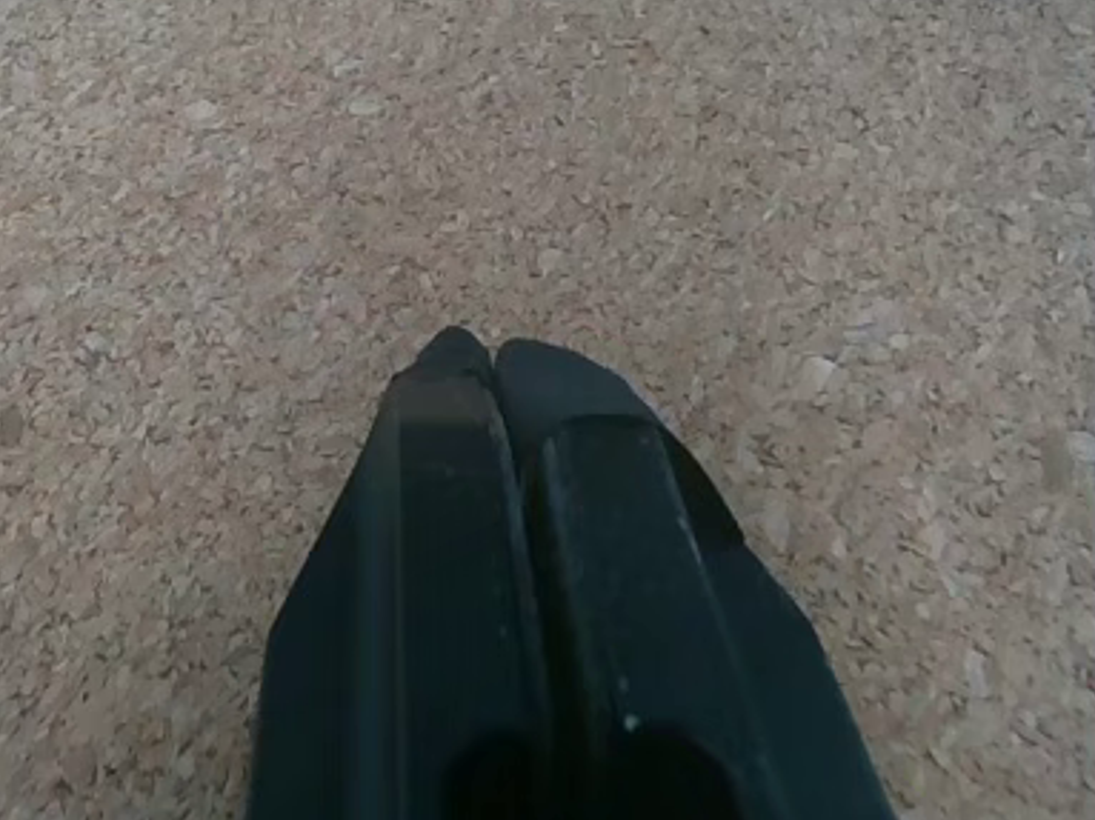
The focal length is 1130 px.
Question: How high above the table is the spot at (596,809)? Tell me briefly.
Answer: Measured up from the table, the spot at (596,809) is at 2.7 centimetres.

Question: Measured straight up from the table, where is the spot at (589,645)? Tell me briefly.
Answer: Measured up from the table, the spot at (589,645) is at 3.0 centimetres.

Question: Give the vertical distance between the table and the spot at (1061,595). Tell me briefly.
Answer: Relative to the table, the height of the spot at (1061,595) is 0.0 centimetres.

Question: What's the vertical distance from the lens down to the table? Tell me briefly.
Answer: The camera is 9.2 centimetres above the table.

